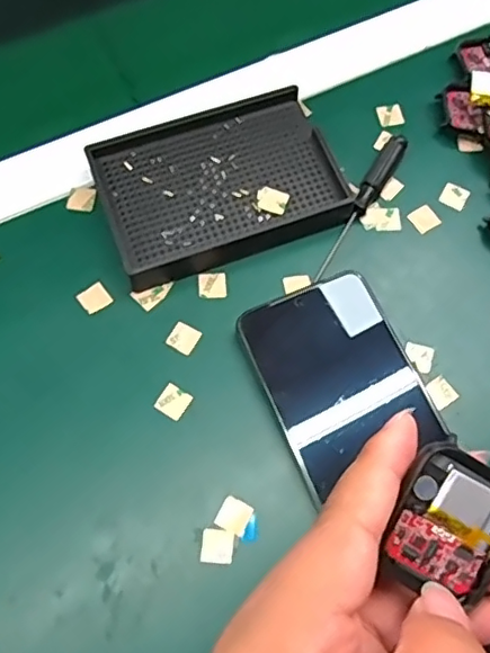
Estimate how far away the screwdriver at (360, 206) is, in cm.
38.0
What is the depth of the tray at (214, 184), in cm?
37.9
